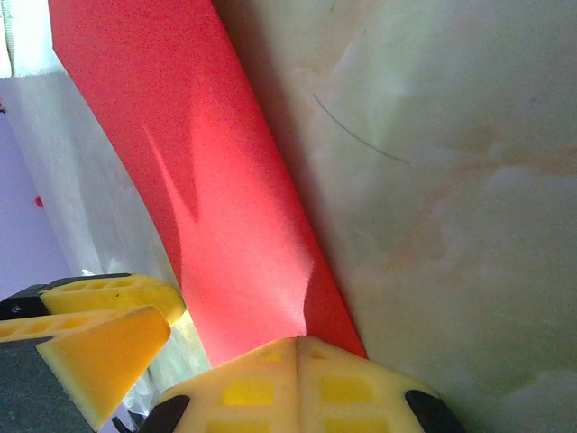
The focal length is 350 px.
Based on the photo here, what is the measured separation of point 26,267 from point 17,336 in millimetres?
617

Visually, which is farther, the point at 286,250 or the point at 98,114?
the point at 98,114

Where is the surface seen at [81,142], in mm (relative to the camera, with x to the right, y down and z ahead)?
(-129, -46, 214)

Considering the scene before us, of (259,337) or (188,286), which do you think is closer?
(259,337)

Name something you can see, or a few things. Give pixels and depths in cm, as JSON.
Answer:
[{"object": "sheet", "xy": [207, 180], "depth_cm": 10.1}]

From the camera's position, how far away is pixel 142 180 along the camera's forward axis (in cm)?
14.2

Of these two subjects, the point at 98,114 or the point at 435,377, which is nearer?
the point at 435,377

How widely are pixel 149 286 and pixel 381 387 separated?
4.94 inches

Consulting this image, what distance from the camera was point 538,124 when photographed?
0.040 meters

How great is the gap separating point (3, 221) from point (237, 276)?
68.5 cm

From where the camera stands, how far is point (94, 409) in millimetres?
115

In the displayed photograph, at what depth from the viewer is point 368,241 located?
0.065 meters

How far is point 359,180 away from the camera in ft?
0.203

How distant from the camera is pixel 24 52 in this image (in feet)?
0.854

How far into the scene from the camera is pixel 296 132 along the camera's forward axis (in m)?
0.070

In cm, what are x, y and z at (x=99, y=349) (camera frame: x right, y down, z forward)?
(-6.5, 4.5, 11.9)

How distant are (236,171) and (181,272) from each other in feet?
0.242

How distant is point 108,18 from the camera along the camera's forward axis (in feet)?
0.359
